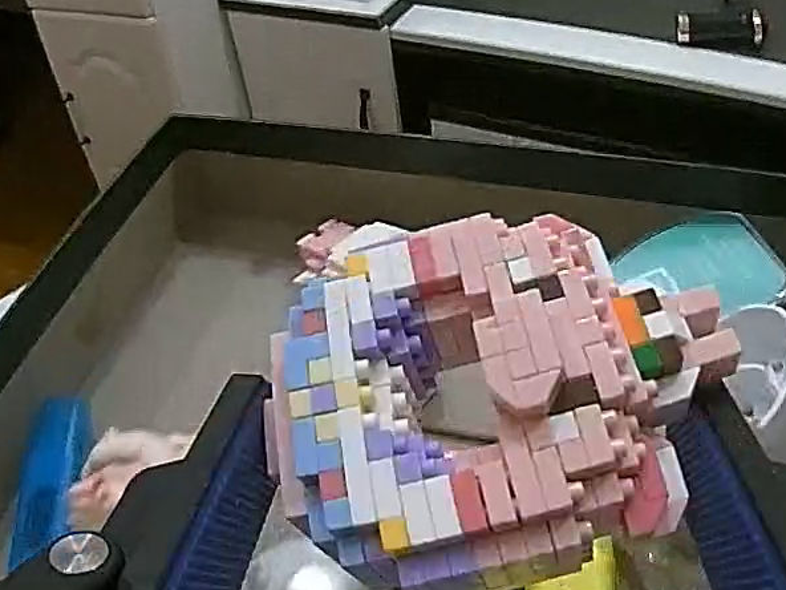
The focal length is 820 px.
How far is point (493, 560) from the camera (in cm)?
8.8
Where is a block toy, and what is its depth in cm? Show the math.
Pixel: (592, 366)
Edges: (267, 409), (685, 409)
Apparent span = 685 - 267 = 418 px
True span ≈ 5.4 cm
Distance = focal length · true span / apparent span = 820 · 5.4 / 418 = 10.6 cm
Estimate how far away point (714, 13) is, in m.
1.070
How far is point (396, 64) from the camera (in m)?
1.198
